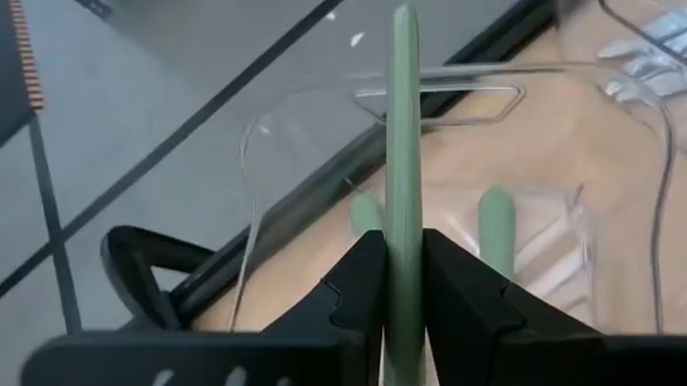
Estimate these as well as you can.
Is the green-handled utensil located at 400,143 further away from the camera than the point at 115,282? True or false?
False.
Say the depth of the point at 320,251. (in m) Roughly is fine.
~0.28 m.
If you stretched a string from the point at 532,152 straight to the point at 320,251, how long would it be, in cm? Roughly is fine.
~15 cm.
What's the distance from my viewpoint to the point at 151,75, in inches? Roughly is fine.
~79 in.
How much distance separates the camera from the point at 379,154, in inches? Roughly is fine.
~11 in.
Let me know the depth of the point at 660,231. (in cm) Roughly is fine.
~20 cm.
